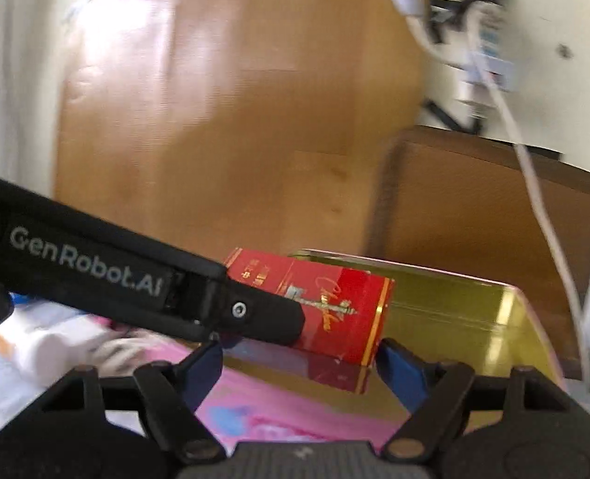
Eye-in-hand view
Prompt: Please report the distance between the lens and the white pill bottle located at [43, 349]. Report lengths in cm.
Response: 22.9 cm

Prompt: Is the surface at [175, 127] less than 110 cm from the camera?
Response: yes

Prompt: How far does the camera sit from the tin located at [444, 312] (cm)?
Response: 40.0 cm

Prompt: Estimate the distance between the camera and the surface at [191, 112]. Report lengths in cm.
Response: 48.9 cm

